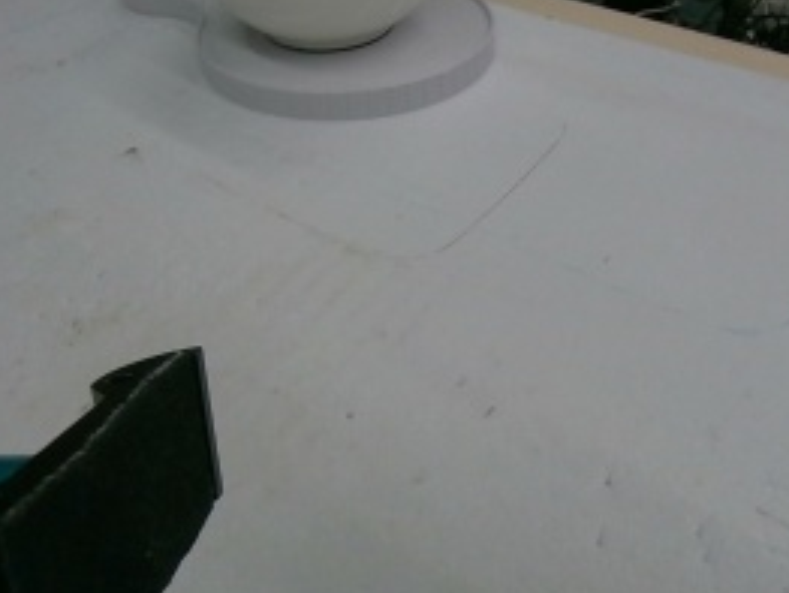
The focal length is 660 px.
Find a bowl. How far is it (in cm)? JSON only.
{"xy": [314, 16], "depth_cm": 31.4}
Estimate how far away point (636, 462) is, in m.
0.199
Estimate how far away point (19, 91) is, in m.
0.347
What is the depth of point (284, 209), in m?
0.279
